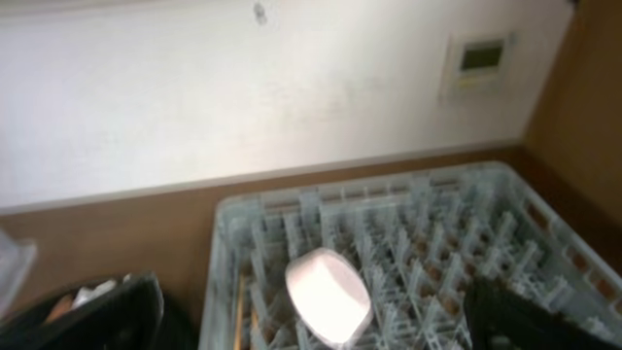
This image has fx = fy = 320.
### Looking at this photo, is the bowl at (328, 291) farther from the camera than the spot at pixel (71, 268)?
nope

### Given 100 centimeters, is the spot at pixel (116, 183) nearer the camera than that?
yep

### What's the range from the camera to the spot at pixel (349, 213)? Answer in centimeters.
I'd say 54.7 centimeters.

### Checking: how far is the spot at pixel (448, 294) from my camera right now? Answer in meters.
Looks like 0.468 meters.

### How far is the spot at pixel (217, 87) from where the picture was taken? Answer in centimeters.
About 59.7 centimeters from the camera.

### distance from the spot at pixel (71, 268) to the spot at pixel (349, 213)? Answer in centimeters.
I'd say 50.6 centimeters.

